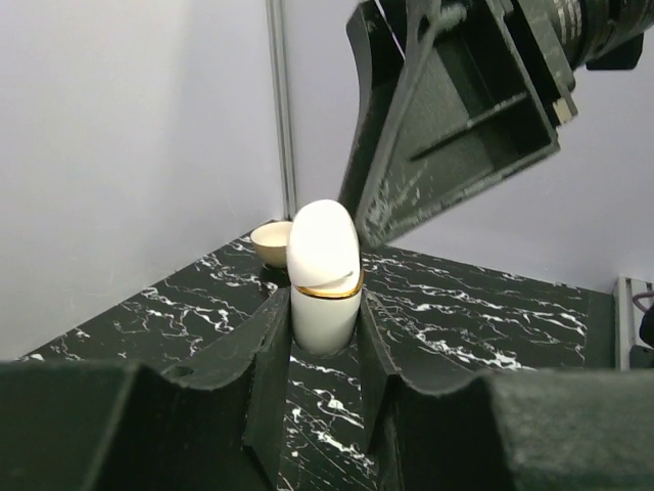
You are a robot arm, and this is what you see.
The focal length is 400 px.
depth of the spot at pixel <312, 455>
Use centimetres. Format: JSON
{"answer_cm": 42.7}
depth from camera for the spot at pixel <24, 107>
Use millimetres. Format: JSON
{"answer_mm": 521}
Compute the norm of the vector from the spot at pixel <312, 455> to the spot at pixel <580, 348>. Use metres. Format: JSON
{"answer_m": 0.407}
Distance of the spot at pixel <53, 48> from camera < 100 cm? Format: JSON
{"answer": true}
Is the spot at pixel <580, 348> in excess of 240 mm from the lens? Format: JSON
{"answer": true}
